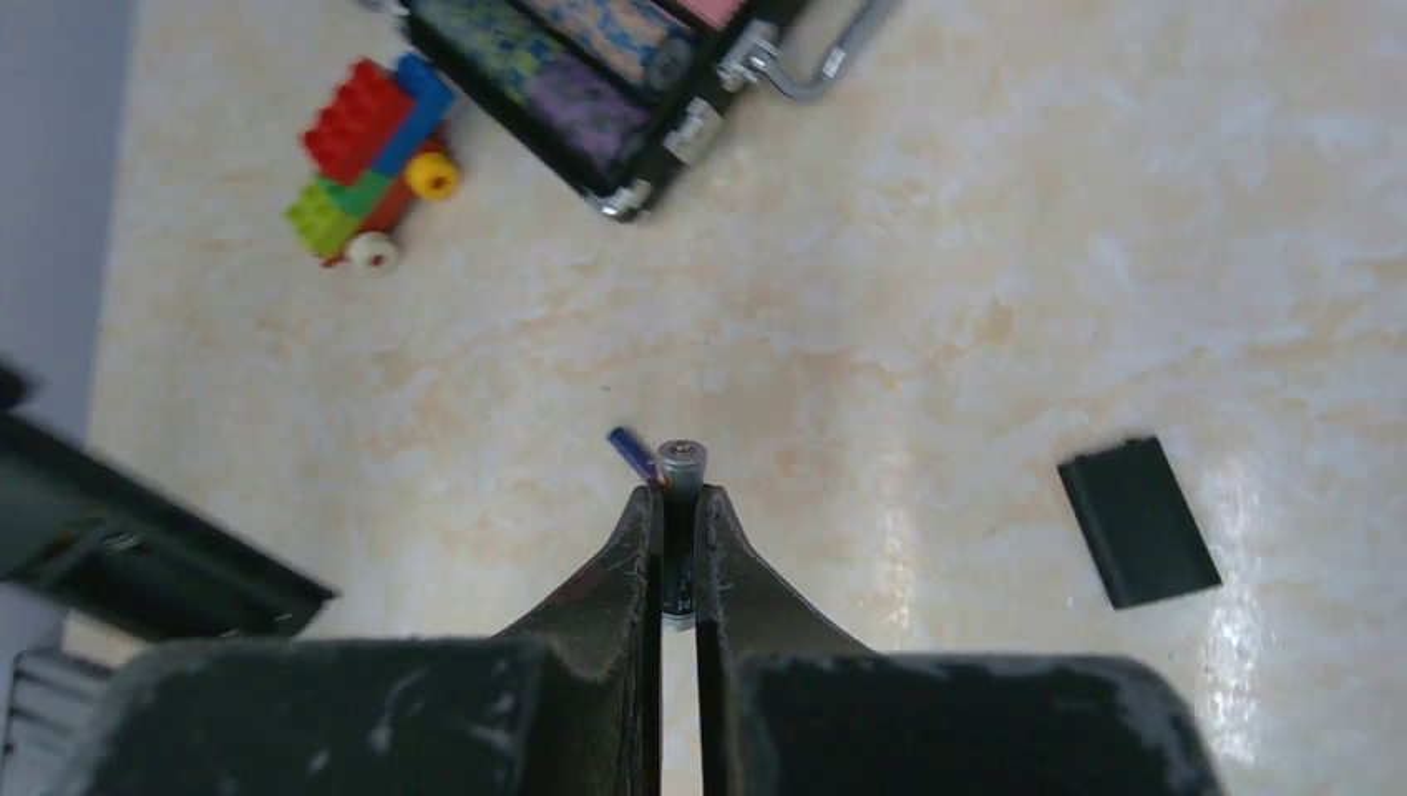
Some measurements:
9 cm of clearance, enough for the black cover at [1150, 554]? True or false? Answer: True
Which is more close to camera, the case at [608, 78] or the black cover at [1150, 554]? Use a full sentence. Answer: Between the black cover at [1150, 554] and the case at [608, 78], the nearer to the camera turns out to be the black cover.
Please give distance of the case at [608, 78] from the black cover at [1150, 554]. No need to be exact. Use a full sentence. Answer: The straight-line distance between the case at [608, 78] and the black cover at [1150, 554] is 33 cm.
